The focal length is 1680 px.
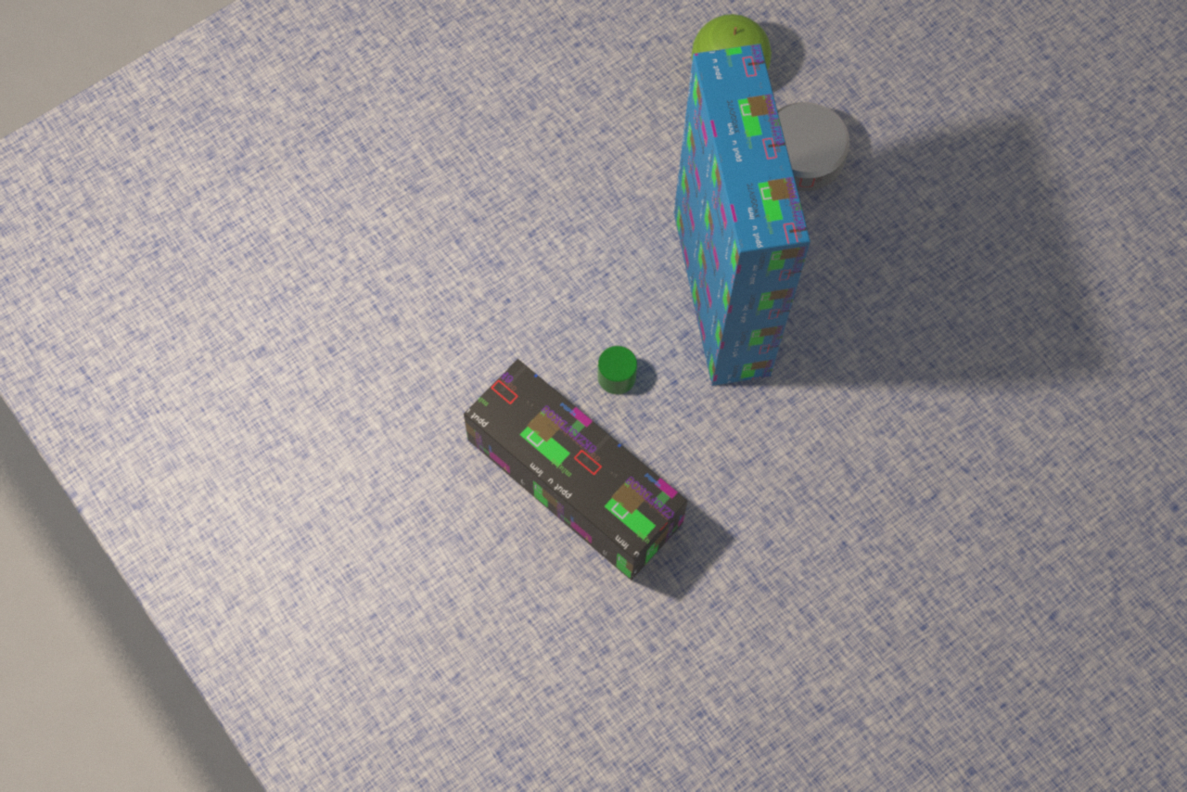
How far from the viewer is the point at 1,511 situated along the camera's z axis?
7.287 ft

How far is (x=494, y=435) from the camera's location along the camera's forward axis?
4.876 ft

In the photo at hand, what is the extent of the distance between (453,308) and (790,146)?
0.364 meters

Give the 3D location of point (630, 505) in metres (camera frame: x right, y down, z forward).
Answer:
(0.032, 0.096, 1.464)

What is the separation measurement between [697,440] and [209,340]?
1.546ft

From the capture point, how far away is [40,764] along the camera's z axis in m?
2.102

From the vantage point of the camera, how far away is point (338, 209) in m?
1.645

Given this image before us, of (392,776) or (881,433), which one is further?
(881,433)

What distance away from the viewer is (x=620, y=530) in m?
1.456

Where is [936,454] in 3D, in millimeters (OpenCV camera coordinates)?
(318, 55, 1560)

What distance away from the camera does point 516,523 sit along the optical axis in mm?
1531

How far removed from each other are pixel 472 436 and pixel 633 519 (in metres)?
0.178

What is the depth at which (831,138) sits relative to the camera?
64.61 inches

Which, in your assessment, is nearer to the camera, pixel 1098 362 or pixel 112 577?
pixel 1098 362

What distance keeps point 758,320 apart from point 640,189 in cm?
26.5

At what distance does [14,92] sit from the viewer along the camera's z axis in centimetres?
245.3

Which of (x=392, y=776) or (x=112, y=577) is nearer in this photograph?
(x=392, y=776)
